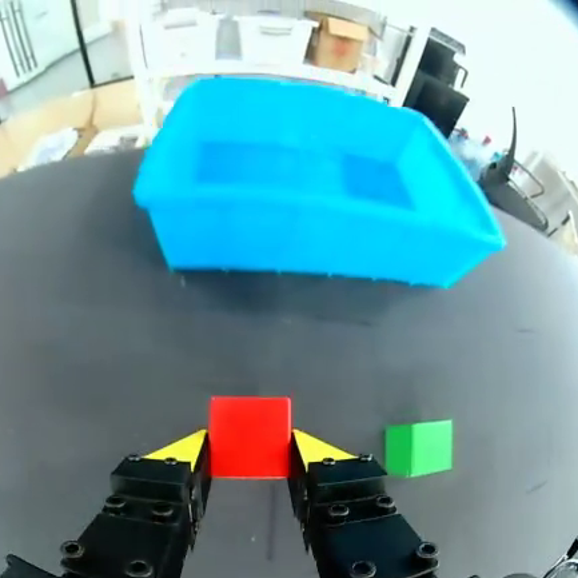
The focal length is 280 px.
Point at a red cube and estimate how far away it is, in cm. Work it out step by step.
Pixel: (250, 435)
Opposite edges: (208, 437), (290, 437)
Span in the image = 290 - 208 = 82 px
Physical span ≈ 3.4 cm
Depth = focal length * physical span / span in the image = 280 * 3.4 / 82 = 11.6 cm
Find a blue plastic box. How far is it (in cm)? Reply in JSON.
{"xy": [305, 247], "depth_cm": 15.8}
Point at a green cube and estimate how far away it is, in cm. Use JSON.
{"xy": [421, 449], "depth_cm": 11.9}
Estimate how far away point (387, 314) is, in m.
0.18
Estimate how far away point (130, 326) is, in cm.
16.7
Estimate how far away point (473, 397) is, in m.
0.16
